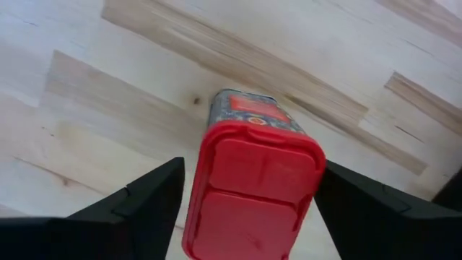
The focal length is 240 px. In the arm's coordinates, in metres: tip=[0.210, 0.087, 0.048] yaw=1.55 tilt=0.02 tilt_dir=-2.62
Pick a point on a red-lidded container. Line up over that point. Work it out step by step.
Red-lidded container: pixel (262, 162)
Where the gripper would land: (252, 169)
Gap right in the image: about 0.002 m
Gap up in the image: about 0.014 m
Image right, in the arm's axes = (cos(yaw), sin(yaw)) = (cos(1.55), sin(1.55)) = (0.021, 1.000)
Image up, in the arm's axes = (-sin(yaw), cos(yaw)) = (-1.000, 0.021)
Move = gap right * image right + gap up * image up = 0.002 * (0.021, 1.000) + 0.014 * (-1.000, 0.021) = (-0.014, 0.002) m
Goal = tip + move = (0.210, 0.087) + (-0.014, 0.002) = (0.196, 0.089) m
Distance to move = sqrt((-0.014)^2 + 0.002^2) = 0.014 m
Lined up before moving (within 0.02 m)? 0.014 < 0.02, so yes
